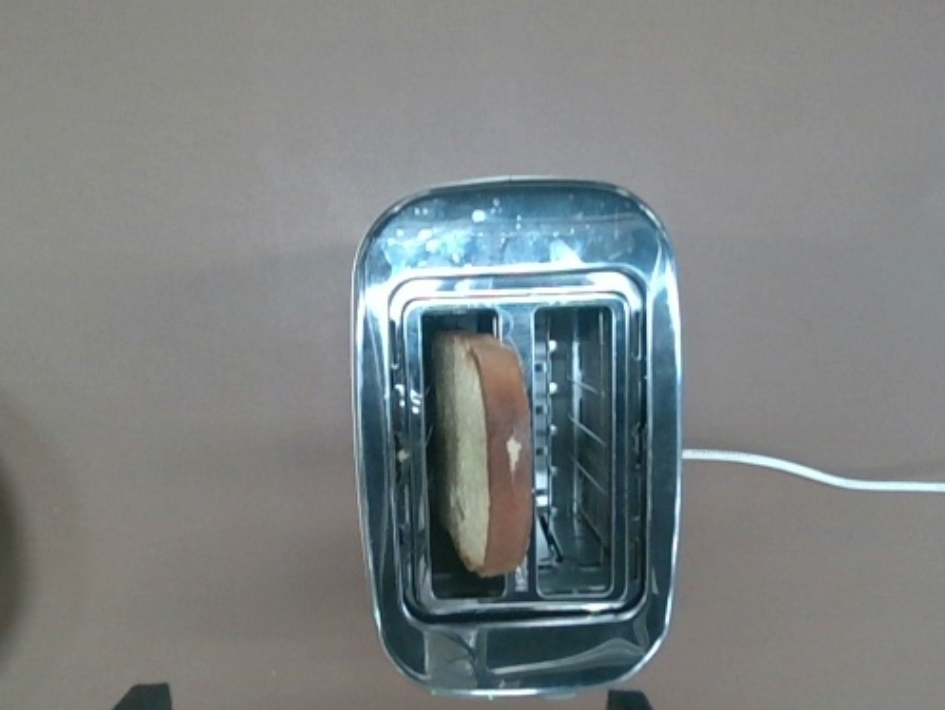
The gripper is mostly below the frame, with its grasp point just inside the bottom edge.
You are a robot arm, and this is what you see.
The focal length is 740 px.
the toaster near (x=514, y=650) side relative to gripper (left/right)	Right.
forward reach from the jaw tips to the toaster near (x=514, y=650)	19.0 centimetres.
